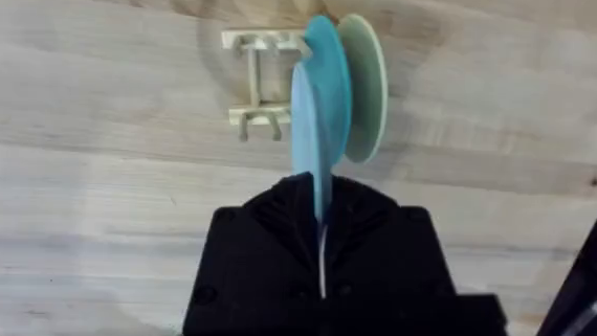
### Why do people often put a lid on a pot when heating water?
A lid keeps the heat in, so the water boils faster.

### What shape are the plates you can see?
Round and flat

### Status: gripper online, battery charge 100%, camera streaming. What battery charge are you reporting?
My battery charge is at 100%.

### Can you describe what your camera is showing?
My black gripper is at a light blue plate beside a teal plate and a pale greenish one, with a small cream rack on a light wooden surface.

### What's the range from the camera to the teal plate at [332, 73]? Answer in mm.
around 259 mm

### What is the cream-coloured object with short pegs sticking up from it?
It looks like a small toy dish rack.

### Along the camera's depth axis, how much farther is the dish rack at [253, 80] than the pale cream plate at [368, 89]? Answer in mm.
around 83 mm

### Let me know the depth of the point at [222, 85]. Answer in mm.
around 352 mm

